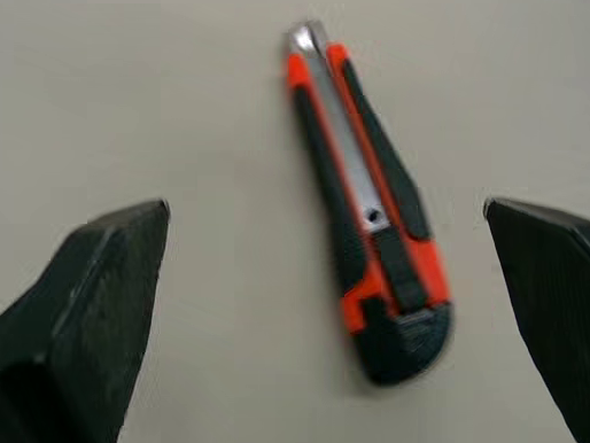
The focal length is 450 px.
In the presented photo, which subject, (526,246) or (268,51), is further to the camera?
(268,51)

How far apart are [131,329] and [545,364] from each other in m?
0.071

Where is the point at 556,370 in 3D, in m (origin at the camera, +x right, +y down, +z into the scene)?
(0.043, 0.025, 0.073)

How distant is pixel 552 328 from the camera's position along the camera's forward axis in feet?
0.241

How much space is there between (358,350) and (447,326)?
0.098 feet

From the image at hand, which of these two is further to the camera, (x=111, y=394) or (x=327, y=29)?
(x=327, y=29)

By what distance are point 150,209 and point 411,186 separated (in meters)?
0.109

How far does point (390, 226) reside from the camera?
0.167 m

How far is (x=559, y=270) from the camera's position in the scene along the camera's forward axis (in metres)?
0.071

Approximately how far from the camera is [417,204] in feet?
0.549

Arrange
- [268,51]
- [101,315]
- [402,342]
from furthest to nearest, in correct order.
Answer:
[268,51] → [402,342] → [101,315]

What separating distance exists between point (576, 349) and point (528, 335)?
14mm

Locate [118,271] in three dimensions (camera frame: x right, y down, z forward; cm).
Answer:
(-2.8, 0.8, 7.2)

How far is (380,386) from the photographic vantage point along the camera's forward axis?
0.142m

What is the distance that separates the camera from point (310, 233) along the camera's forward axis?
0.175 metres

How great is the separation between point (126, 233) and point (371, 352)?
9.8cm

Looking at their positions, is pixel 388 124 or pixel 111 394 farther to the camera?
pixel 388 124

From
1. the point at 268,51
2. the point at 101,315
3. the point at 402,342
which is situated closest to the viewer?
the point at 101,315

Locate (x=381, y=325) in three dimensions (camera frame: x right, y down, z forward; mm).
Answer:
(29, 35, 151)

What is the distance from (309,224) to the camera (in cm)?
17.6

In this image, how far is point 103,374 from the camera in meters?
0.068

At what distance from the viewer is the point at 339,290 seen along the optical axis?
0.534 ft
